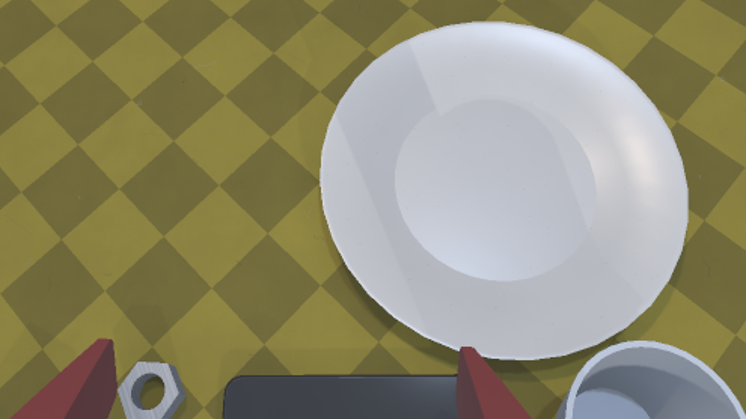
Question: The cup closer than 77 centimeters to the fingertips? Format: JSON
Answer: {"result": true}

Question: How much must you move, and which ways, to put your fingers on the nut (centimeters)? Format: JSON Count right and down and forward as positive.
Answer: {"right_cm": -10.7, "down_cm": 17.1, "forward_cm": 19.2}

Question: if the hand moves 20 centimeters straight ahead, does it still fall short of the plate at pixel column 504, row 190
Format: JSON
Answer: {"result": true}

Question: How much approach distance remains between the fingertips and the spot at pixel column 300, row 50 (centimeters)? Format: JSON
Answer: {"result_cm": 36.6}

Question: Need to align with the spot at pixel column 647, row 394: what's my horizontal and vertical correction (centimeters)? Format: JSON Use signs: + is right and down.
Answer: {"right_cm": 18.5, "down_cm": 15.3}

